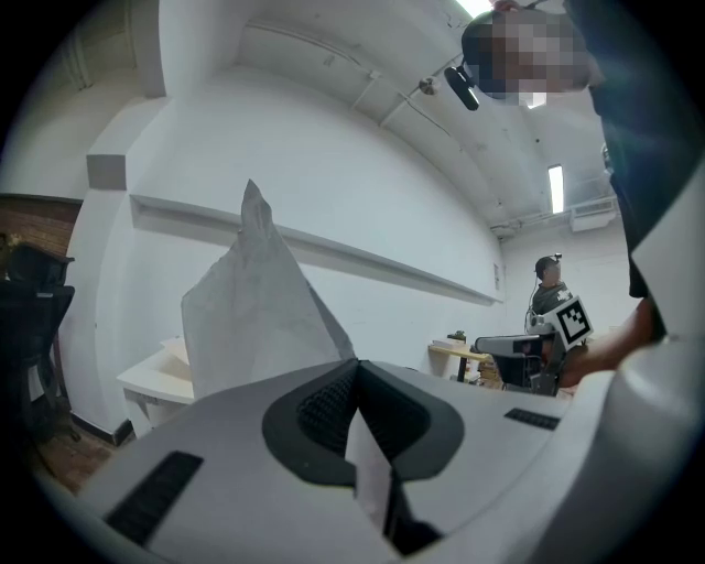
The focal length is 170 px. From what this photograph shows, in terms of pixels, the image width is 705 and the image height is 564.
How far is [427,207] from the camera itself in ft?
5.559

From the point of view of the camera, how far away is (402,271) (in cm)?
157.0

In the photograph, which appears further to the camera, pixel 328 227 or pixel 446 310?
pixel 446 310

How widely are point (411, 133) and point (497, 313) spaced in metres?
3.988

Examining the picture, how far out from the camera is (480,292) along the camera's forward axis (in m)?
2.293

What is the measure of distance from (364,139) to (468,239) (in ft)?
6.657

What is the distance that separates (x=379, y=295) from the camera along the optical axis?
1397 mm

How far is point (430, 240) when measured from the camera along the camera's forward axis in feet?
5.346

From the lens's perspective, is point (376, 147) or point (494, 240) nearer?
point (376, 147)

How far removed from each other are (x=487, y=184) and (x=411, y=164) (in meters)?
1.552

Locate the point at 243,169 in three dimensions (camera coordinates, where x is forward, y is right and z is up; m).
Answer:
(0.773, -0.663, 0.669)

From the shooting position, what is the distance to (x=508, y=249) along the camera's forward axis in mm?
3250

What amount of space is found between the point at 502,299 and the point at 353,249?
3988 millimetres

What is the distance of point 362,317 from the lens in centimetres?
129.0

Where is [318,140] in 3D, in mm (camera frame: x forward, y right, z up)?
(1056, -281, 1098)

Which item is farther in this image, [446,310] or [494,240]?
[494,240]

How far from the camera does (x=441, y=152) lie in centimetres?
175.0
